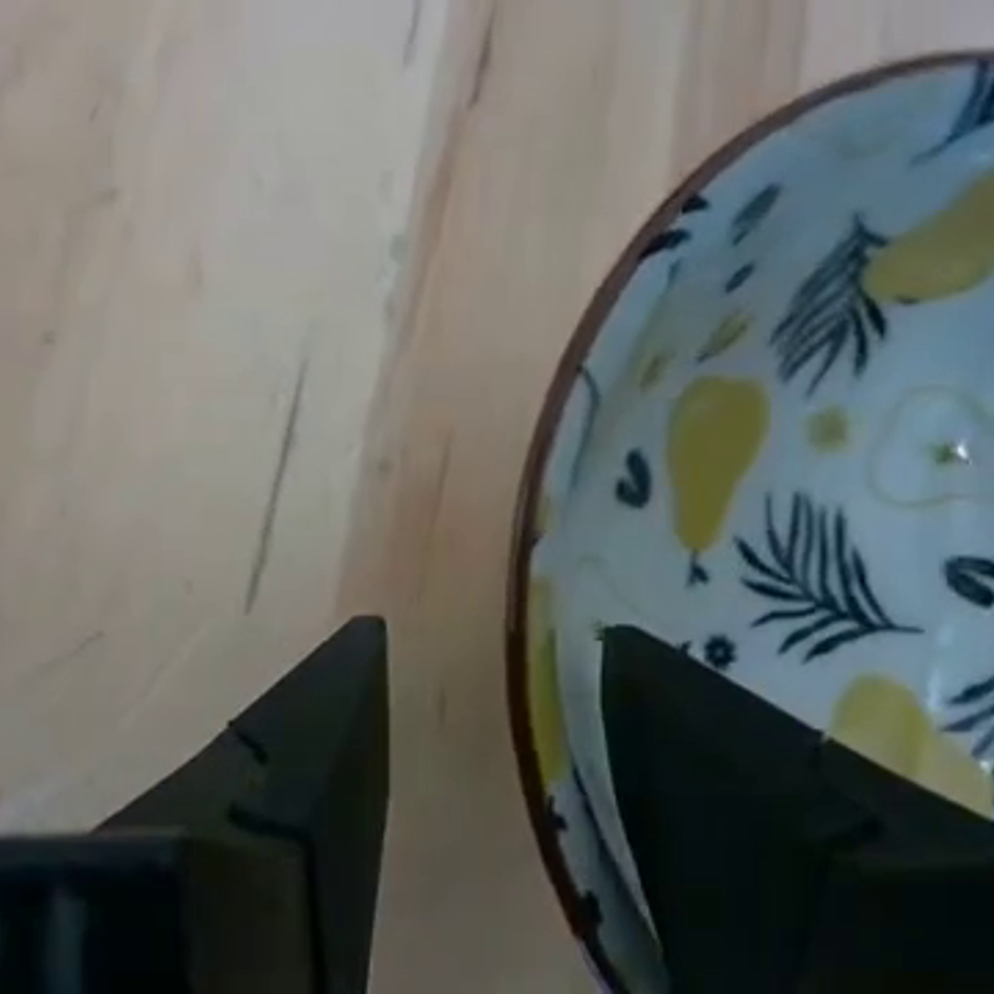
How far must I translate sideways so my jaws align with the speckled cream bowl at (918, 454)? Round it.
right by 7 centimeters
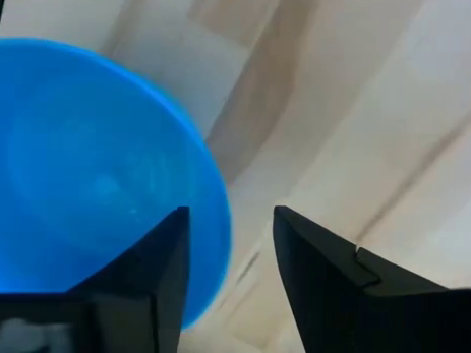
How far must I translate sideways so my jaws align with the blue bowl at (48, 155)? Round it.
left by 8 centimeters
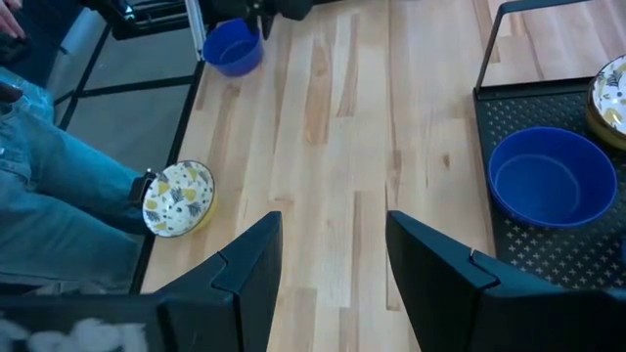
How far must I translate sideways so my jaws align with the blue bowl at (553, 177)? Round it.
right by 28 centimeters
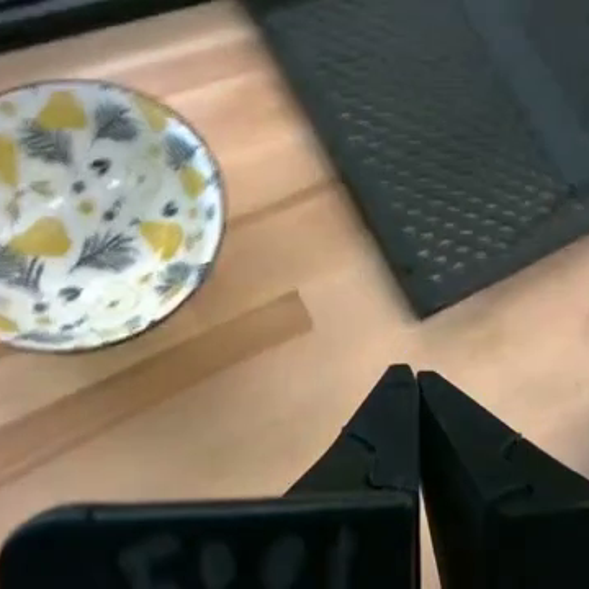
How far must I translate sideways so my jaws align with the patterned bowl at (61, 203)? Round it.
left by 16 centimeters
